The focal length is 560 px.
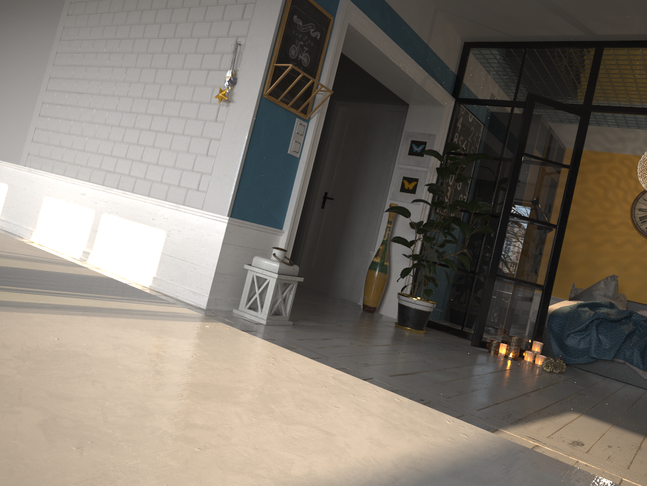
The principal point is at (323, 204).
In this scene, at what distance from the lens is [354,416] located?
1.04ft

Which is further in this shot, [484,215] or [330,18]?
[484,215]

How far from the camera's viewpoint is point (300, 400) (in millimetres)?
323

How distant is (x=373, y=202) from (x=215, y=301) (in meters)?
3.24

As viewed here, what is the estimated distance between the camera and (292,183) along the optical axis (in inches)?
158

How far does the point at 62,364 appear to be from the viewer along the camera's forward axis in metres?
0.28

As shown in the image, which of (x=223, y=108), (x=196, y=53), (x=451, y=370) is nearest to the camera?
(x=451, y=370)

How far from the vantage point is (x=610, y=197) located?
7.33m

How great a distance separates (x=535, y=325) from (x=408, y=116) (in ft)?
8.10

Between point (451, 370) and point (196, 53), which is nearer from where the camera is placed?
point (451, 370)

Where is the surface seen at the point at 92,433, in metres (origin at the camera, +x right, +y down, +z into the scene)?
(-0.09, 0.09, 0.21)

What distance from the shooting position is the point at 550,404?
3.17m

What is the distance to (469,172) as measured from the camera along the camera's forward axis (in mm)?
5669

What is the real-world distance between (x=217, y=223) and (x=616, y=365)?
389cm

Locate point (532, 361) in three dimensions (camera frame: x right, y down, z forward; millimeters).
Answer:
(1743, 1302, 4666)

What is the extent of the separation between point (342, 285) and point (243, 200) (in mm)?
3096

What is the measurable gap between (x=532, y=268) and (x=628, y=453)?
2.61 m

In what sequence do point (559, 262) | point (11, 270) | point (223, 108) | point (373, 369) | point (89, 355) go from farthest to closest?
point (559, 262) > point (223, 108) > point (373, 369) > point (11, 270) > point (89, 355)

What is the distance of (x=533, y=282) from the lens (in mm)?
4997

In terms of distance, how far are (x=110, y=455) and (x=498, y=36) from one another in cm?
600

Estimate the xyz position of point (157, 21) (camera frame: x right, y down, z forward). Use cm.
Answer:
(-129, -142, 433)

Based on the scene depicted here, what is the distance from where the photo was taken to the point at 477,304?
17.6ft

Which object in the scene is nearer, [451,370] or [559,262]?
[451,370]
